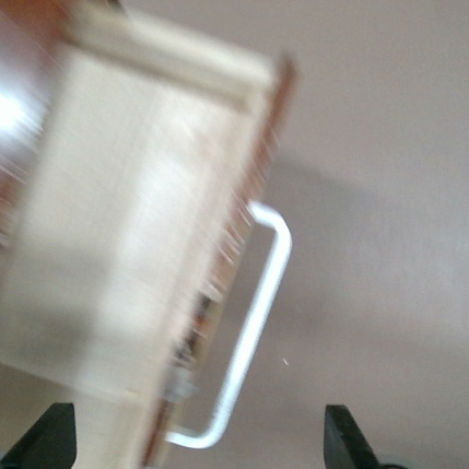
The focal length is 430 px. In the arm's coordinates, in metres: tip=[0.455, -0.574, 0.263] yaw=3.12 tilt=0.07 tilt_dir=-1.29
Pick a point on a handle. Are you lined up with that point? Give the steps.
Handle: pixel (256, 318)
Going straight down, the gripper lands at: (222, 324)
Error right in the image ≈ 0.033 m
Error up in the image ≈ 0.006 m
Image right, in the arm's axes = (cos(yaw), sin(yaw)) = (cos(3.12), sin(3.12)) = (-1.000, 0.022)
Image up, in the arm's axes = (-sin(yaw), cos(yaw)) = (-0.022, -1.000)
Move = error right × image right + error up × image up = 0.033 × (-1.000, 0.022) + 0.006 × (-0.022, -1.000) = (-0.033, -0.005) m
New position = tip + move = (0.455, -0.574) + (-0.033, -0.005) = (0.422, -0.579) m
Length of the move = √((-0.033)² + (-0.005)²) = 0.033 m
Lined up (within 0.02 m)? 0.033 ≥ 0.02, so no
